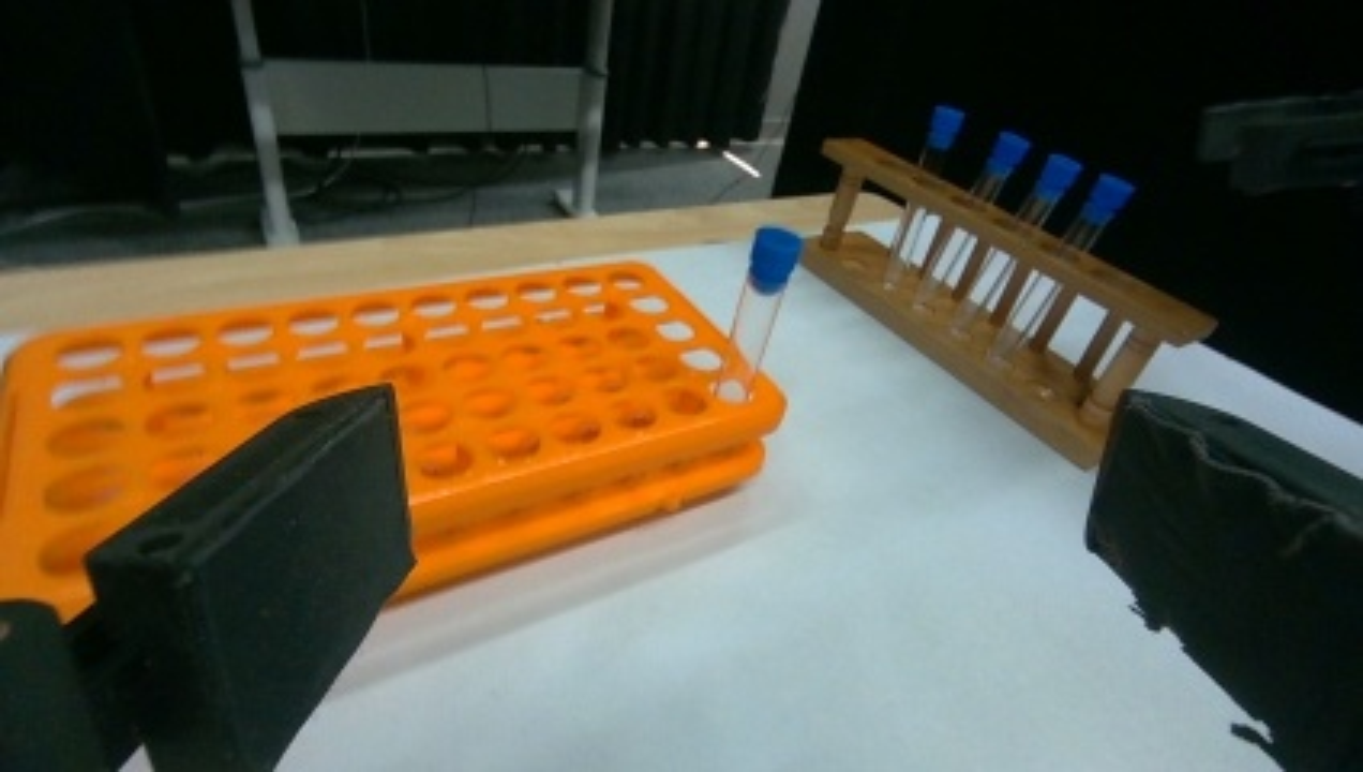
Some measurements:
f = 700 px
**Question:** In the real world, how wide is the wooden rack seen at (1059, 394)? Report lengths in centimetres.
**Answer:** About 9 cm across.

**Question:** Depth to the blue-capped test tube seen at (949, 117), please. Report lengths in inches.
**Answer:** I'd estimate 16 in.

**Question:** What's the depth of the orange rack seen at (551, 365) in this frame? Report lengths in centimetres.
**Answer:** The camera is 27 cm from the orange rack seen at (551, 365).

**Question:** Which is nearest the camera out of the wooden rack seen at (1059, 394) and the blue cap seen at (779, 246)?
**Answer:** The blue cap is closer to the camera.

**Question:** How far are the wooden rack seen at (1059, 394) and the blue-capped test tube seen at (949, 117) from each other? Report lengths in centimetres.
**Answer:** About 17 cm apart.

